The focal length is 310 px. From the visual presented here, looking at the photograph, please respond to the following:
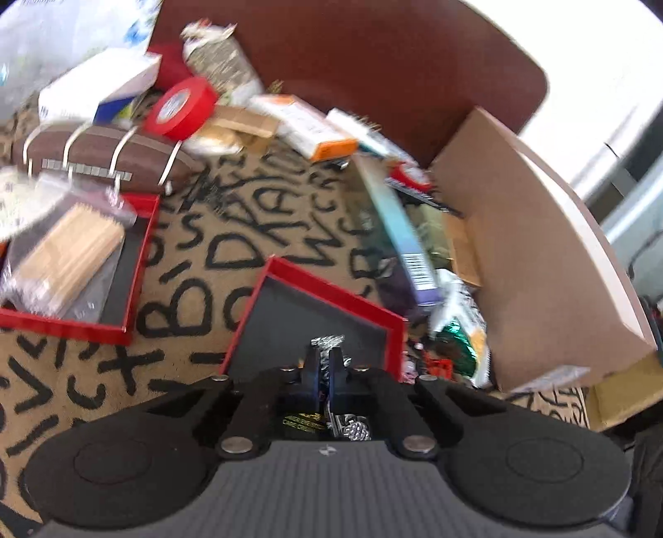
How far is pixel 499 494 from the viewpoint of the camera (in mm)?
39

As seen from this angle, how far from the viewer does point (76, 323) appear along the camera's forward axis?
11.2 centimetres

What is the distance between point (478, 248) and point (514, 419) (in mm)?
239

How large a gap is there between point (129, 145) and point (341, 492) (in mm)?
219

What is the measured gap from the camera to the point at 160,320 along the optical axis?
15.1cm

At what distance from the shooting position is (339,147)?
28.1cm

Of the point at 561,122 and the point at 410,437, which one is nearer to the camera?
the point at 410,437

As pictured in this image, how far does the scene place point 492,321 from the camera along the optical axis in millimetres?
235

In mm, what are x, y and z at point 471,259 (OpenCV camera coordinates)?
(132, -19, 259)

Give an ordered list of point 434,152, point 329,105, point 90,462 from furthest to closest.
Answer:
1. point 434,152
2. point 329,105
3. point 90,462

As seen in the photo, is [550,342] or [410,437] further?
[550,342]

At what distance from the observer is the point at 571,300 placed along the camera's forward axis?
16.4 cm

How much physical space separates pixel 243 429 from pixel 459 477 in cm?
4.8

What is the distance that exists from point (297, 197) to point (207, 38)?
211 mm

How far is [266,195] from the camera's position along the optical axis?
23.1 cm

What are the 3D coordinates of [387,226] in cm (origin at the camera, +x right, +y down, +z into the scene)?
(4.3, -3.8, 21.2)

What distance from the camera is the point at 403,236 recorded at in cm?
21.1

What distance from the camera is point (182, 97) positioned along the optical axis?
0.208 metres

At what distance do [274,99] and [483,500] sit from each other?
14.16 inches

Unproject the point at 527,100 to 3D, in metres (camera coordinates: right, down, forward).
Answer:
(0.261, -0.233, 0.284)

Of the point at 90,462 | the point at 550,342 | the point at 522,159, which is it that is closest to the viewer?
the point at 90,462

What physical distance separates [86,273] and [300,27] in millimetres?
320

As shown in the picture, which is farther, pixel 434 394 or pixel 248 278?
pixel 248 278
